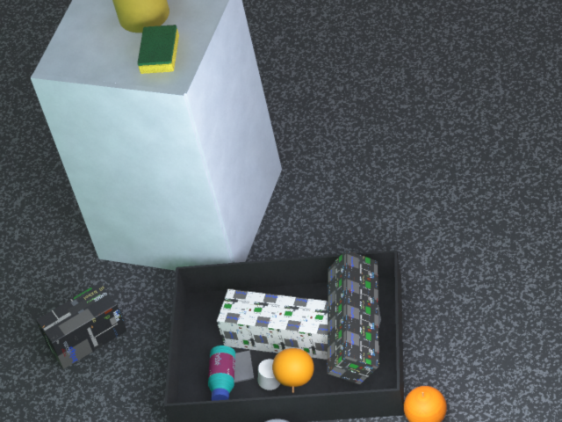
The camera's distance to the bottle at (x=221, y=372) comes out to 2.97 meters.
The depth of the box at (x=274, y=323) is 2.99 meters.
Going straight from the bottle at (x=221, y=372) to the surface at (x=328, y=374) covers 0.19 meters.
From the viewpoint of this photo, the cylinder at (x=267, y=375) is 2.95 meters away.
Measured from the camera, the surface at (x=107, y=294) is 3.09 meters away.
